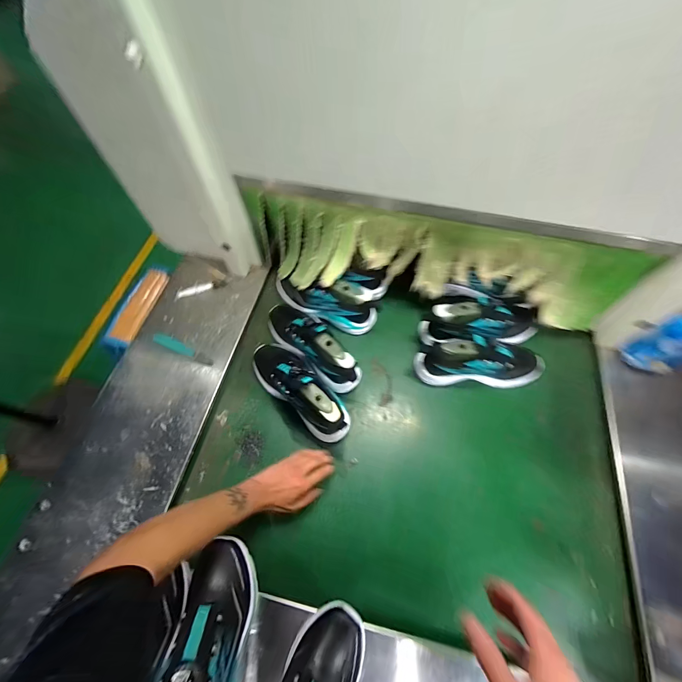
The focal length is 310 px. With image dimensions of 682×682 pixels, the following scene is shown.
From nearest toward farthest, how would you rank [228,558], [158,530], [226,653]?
[158,530], [226,653], [228,558]

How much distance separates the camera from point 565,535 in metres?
0.562

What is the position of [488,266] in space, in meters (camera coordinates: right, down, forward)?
(0.304, -0.154, 0.642)

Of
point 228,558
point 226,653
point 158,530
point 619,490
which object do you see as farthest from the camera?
point 619,490

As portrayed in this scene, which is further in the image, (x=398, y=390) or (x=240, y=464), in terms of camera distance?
(x=398, y=390)

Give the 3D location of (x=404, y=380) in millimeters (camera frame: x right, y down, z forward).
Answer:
(144, 89, 705)

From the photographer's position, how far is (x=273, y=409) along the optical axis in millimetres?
672

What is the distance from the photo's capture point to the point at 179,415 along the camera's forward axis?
0.630 meters

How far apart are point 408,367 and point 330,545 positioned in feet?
1.270

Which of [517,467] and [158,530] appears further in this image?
[517,467]

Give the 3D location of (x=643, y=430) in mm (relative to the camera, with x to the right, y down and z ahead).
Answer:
(601, 177, 618)

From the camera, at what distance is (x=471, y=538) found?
0.567 m

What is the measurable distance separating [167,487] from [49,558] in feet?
0.626

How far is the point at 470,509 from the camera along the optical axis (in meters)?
0.588

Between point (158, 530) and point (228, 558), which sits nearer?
point (158, 530)

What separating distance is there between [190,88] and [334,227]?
12.12 inches

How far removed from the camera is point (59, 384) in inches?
54.66

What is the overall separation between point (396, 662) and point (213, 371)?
1.932ft

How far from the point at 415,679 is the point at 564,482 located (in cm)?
41.9

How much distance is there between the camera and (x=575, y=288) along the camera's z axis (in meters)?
0.633

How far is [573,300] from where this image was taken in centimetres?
65.7

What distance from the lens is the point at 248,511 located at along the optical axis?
18.69 inches

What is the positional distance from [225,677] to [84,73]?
958 millimetres
